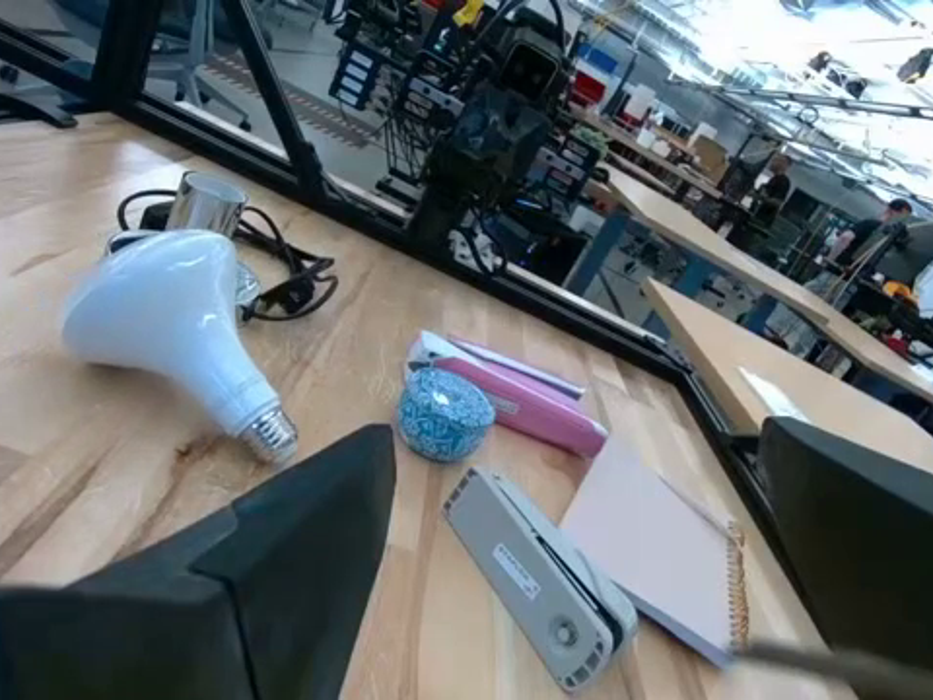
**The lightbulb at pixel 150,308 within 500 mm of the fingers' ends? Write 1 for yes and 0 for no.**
1

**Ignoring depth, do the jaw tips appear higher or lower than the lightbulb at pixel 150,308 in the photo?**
lower

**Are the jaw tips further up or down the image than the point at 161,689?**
up

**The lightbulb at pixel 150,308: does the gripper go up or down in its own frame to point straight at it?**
down

